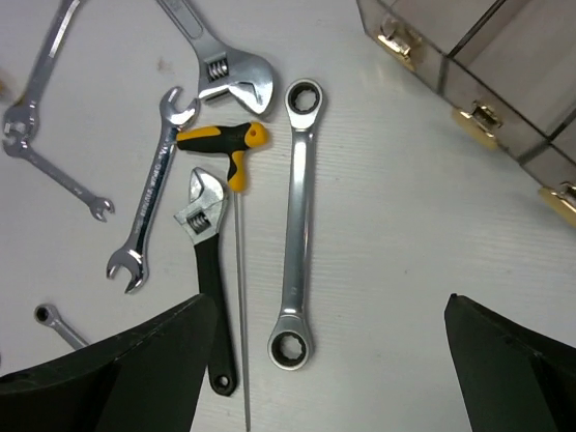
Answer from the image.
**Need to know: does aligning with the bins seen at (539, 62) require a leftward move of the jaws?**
Nope

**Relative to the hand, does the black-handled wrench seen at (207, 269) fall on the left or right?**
left

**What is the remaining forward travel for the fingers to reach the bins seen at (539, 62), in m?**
0.212

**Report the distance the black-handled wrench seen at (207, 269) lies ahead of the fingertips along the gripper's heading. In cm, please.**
12.5

